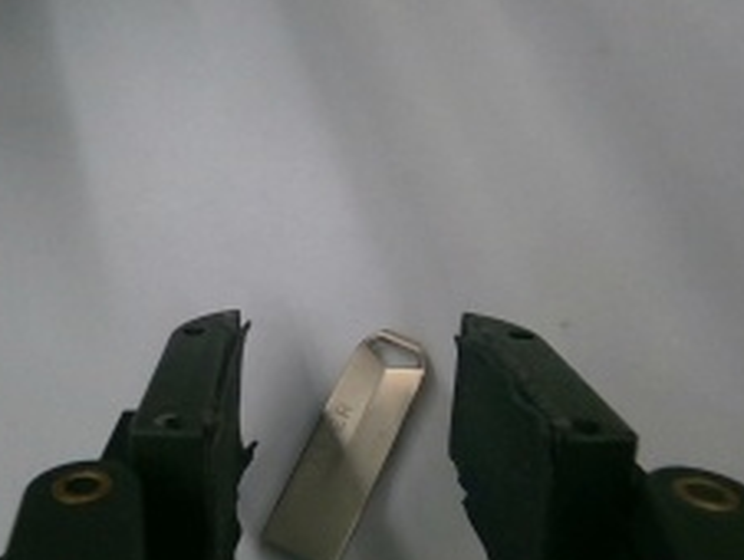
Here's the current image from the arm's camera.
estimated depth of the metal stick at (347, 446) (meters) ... 0.11
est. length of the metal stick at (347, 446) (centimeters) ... 4
